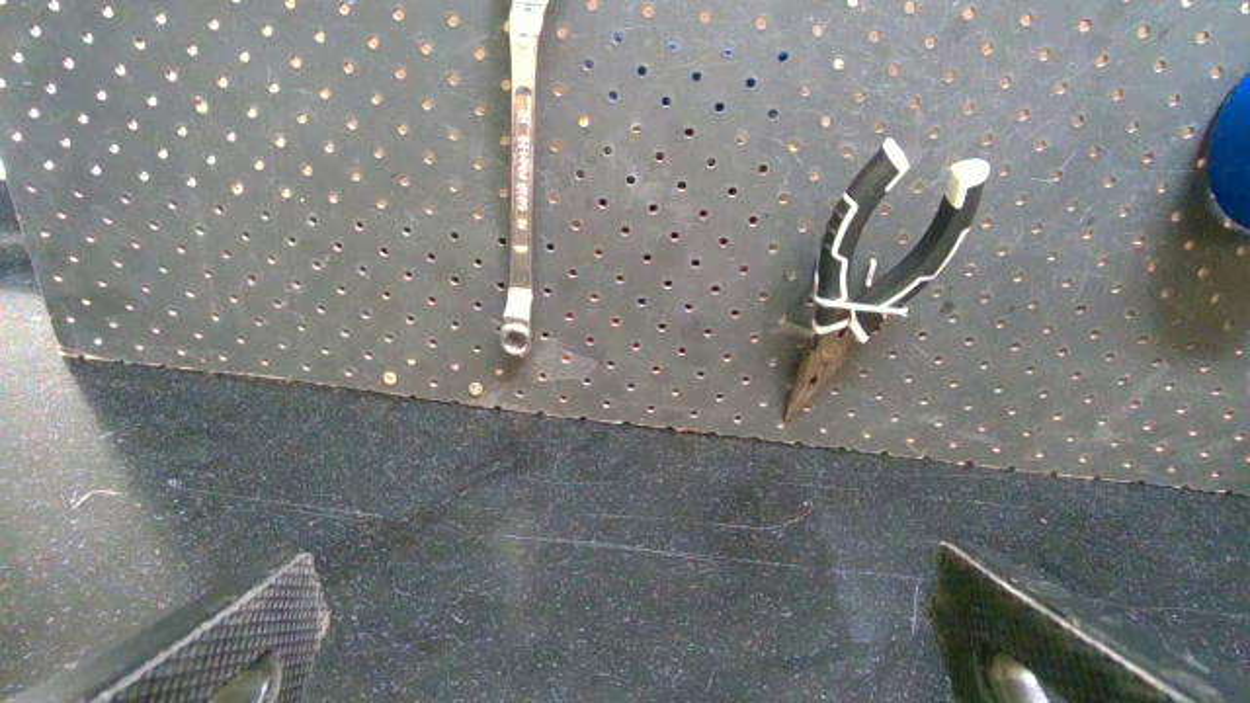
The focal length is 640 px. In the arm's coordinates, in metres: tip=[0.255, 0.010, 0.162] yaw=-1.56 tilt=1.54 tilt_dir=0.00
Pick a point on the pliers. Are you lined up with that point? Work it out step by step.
Pliers: pixel (856, 303)
Going straight down, the gripper lands: below the picture
Error right in the picture ≈ 0.110 m
Error up in the picture ≈ 0.218 m
Picture right, in the arm's axes = (cos(yaw), sin(yaw)) = (cos(-1.56), sin(-1.56)) = (0.011, -1.000)
Picture up, in the arm's axes = (-sin(yaw), cos(yaw)) = (1.000, 0.011)
Move = error right × picture right + error up × picture up = 0.110 × (0.011, -1.000) + 0.218 × (1.000, 0.011) = (0.219, -0.108) m
Goal = tip + move = (0.255, 0.010) + (0.219, -0.108) = (0.474, -0.098) m
Distance to move = √(0.219² + (-0.108)²) = 0.244 m
Lined up (within 0.02 m)? 0.244 ≥ 0.02, so no
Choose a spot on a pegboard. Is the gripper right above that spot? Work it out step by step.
Pegboard: pixel (258, 143)
Going straight down, the gripper lands: below the picture
Error right in the picture ≈ -0.198 m
Error up in the picture ≈ 0.257 m
Picture right, in the arm's axes = (cos(yaw), sin(yaw)) = (cos(-1.56), sin(-1.56)) = (0.011, -1.000)
Picture up, in the arm's axes = (-sin(yaw), cos(yaw)) = (1.000, 0.011)
Move = error right × picture right + error up × picture up = -0.198 × (0.011, -1.000) + 0.257 × (1.000, 0.011) = (0.255, 0.201) m
Goal = tip + move = (0.255, 0.010) + (0.255, 0.201) = (0.510, 0.211) m
Distance to move = √(0.255² + 0.201²) = 0.325 m
Lined up (within 0.02 m)? 0.325 ≥ 0.02, so no
